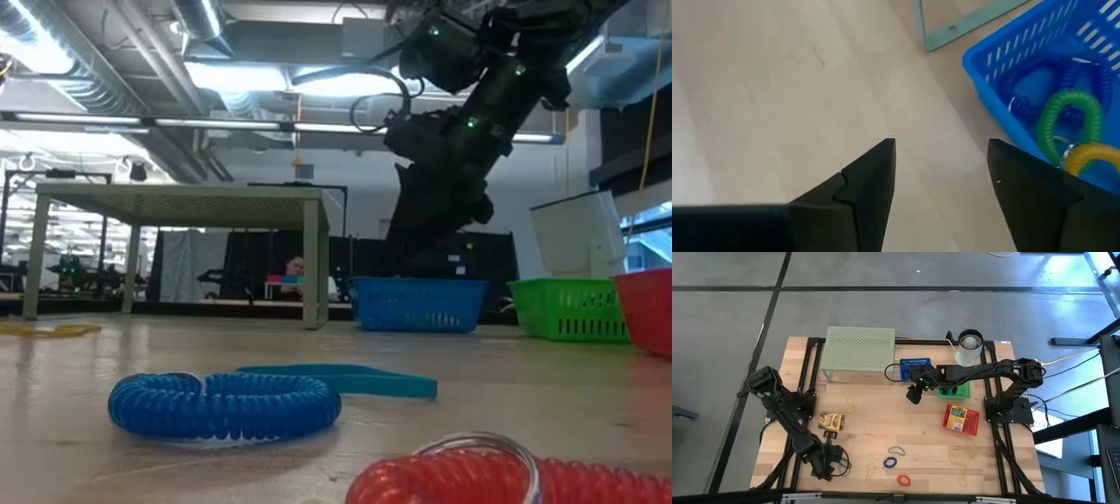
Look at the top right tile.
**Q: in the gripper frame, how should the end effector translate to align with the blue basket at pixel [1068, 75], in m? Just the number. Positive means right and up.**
(+0.090, +0.013)

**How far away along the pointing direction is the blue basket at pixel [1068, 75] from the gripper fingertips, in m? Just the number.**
0.078

